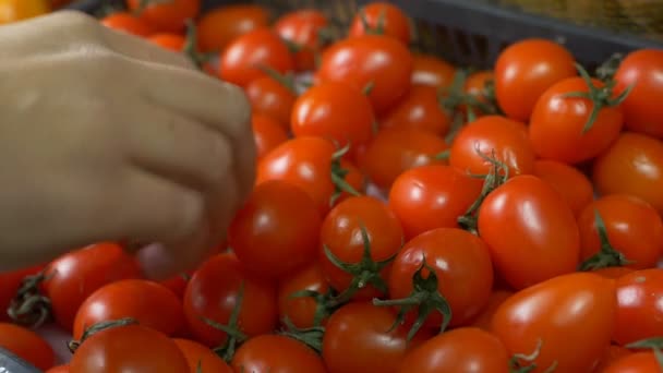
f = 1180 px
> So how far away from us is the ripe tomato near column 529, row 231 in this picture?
About 0.369 m from the camera.
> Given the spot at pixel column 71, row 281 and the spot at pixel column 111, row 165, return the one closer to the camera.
That's the spot at pixel column 111, row 165.
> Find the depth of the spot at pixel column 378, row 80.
Looks like 0.487 m.
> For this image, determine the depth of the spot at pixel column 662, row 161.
0.429 m, roughly.
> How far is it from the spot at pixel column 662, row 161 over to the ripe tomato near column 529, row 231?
About 0.087 m.
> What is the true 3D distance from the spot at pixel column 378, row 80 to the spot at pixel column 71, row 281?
About 0.153 m, straight-line.
